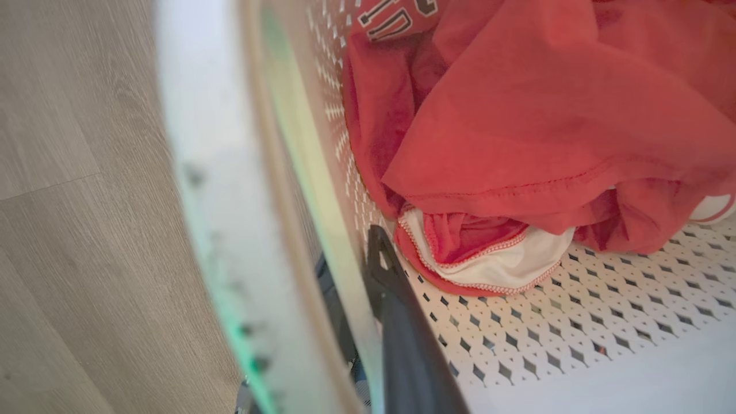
Input: Work out how far the spot at pixel (67, 249) is from the camera's viewpoint. Tell me briefly.
Output: 386 millimetres from the camera.
Input: What's the distance from my viewpoint to the spot at pixel (105, 296)? Tell me briefly.
Output: It's roughly 411 millimetres from the lens.
Input: The spot at pixel (88, 114) vs the spot at pixel (127, 318), which is nearer the lens? Tell me briefly.
Output: The spot at pixel (88, 114).
Input: What's the distance between the spot at pixel (127, 318) and the spot at pixel (67, 249)? Tell me briefly.
Output: My estimate is 134 millimetres.
Input: Depth reading at the spot at pixel (53, 204)? Tell me briefly.
Output: That's 367 millimetres.
Input: Guess how far the spot at pixel (110, 219) is from the lens. Tell me briefly.
Output: That's 383 millimetres.
Input: Estimate the camera's range to the spot at pixel (103, 289). Tell me briefly.
Output: The spot at pixel (103, 289) sits about 408 millimetres away.
